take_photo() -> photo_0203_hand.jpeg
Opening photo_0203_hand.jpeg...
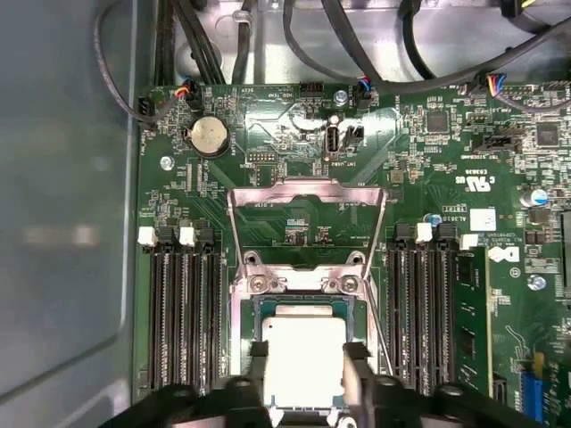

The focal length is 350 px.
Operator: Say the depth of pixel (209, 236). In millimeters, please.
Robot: About 172 millimetres
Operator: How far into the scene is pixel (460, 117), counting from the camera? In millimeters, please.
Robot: About 189 millimetres
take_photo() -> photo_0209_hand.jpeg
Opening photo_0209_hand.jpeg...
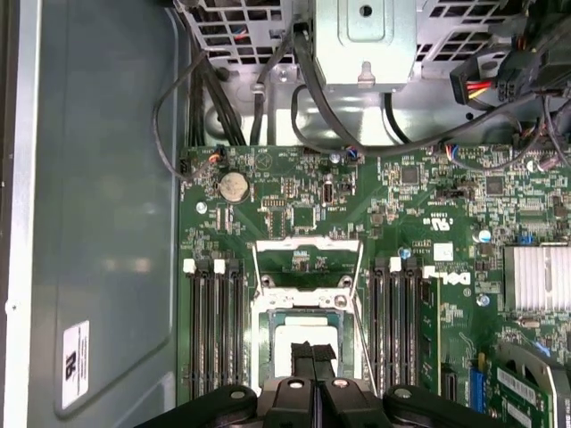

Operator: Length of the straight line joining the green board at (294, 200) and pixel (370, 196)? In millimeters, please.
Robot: About 53 millimetres
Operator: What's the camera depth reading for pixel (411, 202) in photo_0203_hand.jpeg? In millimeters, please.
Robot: About 186 millimetres
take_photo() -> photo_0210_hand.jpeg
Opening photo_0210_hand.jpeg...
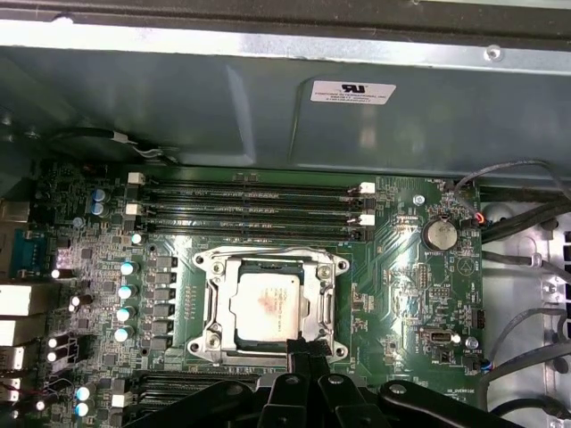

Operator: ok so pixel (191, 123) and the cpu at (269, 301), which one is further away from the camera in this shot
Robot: The cpu at (269, 301)
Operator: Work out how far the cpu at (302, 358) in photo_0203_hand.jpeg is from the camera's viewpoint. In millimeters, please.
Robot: About 175 millimetres
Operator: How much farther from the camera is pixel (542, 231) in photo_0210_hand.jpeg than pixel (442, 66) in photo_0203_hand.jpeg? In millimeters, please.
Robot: 56 millimetres
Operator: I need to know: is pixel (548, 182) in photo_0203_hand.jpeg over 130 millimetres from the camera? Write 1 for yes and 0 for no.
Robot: 1
